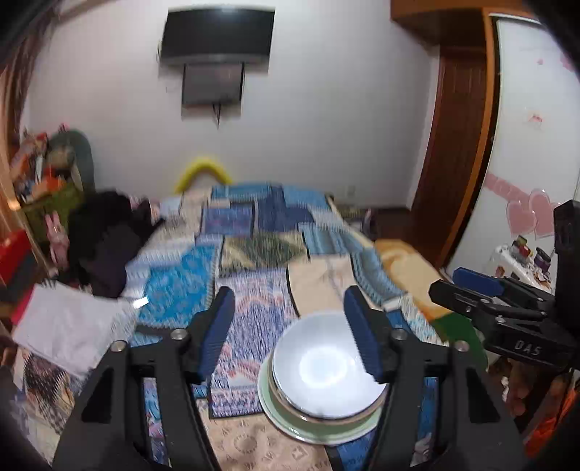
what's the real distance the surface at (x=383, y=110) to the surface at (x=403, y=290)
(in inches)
About 69.3 in.
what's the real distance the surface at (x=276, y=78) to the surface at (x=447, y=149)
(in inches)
About 64.6 in.
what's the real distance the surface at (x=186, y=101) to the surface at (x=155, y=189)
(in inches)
About 26.1 in.
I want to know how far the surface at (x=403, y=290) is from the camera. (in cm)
Its depth is about 46.5 cm.
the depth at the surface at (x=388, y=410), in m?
It's about 0.046 m away.
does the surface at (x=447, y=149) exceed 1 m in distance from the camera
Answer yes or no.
Yes
